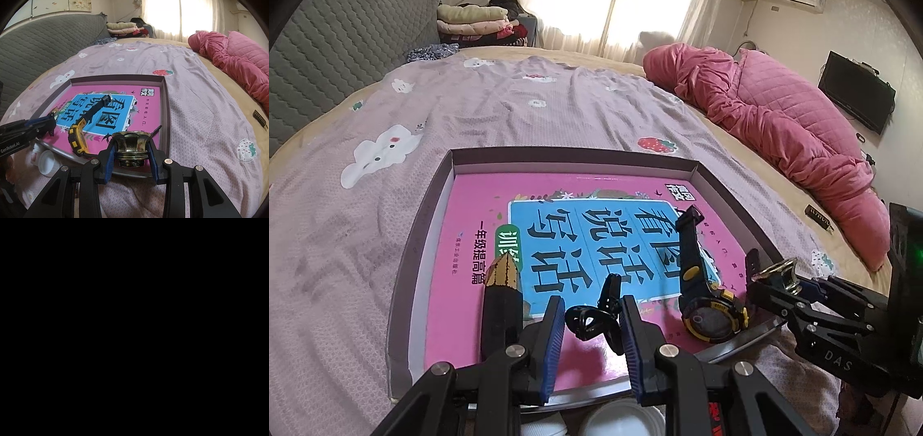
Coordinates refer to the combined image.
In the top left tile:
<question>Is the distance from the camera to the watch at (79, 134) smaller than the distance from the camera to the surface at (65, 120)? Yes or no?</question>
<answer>Yes.</answer>
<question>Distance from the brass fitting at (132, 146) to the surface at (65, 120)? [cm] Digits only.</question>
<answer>17.1</answer>
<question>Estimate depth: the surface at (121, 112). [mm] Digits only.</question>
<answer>196</answer>
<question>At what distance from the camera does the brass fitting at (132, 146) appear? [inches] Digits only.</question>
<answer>4.1</answer>
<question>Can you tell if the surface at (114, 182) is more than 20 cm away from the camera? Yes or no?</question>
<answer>No.</answer>
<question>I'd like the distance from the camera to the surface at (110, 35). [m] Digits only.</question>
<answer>1.408</answer>
